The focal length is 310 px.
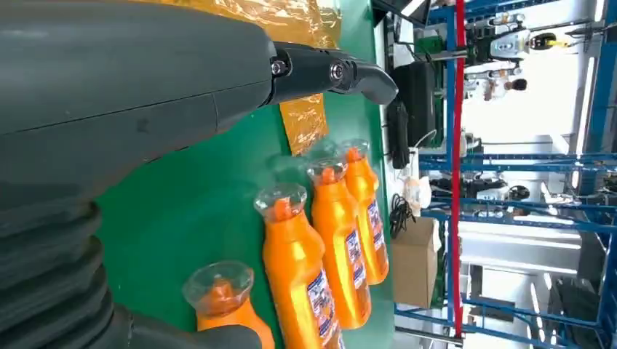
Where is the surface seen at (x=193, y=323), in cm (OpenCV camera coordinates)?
(-11.9, 14.6, 30.8)

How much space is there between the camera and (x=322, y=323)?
0.409m

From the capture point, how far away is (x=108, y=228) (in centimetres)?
23.5

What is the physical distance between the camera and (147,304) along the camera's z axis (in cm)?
26.4

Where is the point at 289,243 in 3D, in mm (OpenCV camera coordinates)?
(-29, 80, 370)

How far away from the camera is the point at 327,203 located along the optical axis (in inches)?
18.84

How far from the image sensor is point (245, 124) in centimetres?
37.3

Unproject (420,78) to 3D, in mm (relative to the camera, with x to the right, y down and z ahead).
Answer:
(328, -299, 949)

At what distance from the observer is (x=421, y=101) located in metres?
0.956

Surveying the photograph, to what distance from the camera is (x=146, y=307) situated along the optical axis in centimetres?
26.4

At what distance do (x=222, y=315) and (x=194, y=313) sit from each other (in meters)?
0.042

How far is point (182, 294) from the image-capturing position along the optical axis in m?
0.295

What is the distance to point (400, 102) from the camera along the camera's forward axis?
0.898m
